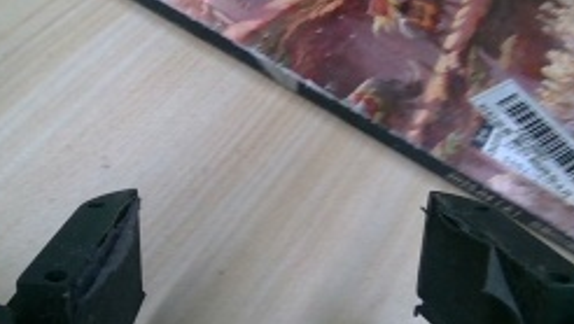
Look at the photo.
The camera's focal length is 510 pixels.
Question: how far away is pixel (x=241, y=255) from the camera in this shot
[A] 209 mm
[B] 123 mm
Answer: B

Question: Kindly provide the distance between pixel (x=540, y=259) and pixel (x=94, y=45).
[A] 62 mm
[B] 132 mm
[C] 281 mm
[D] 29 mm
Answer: B

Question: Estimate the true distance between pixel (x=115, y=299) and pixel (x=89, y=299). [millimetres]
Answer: 11 mm

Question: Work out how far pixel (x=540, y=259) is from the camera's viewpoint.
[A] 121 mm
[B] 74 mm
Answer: B

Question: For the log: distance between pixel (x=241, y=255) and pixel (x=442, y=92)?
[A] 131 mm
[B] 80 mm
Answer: B

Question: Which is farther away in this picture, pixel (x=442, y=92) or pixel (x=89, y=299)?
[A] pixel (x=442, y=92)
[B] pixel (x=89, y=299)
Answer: A

